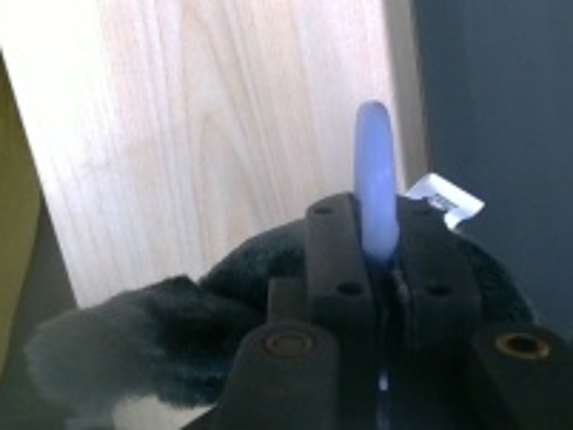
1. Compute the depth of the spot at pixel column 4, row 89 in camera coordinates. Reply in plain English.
The distance between the lens and the spot at pixel column 4, row 89 is 29.9 cm.
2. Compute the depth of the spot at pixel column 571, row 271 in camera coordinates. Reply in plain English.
The distance between the lens and the spot at pixel column 571, row 271 is 23.2 cm.
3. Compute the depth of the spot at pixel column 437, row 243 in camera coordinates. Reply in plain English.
The distance between the lens and the spot at pixel column 437, row 243 is 9.3 cm.
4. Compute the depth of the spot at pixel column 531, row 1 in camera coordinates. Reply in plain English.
The distance between the lens and the spot at pixel column 531, row 1 is 20.6 cm.
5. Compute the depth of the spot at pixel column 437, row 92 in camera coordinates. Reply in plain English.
The distance between the lens and the spot at pixel column 437, row 92 is 21.9 cm.
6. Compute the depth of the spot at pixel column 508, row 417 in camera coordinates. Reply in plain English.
The distance between the lens and the spot at pixel column 508, row 417 is 6.2 cm.
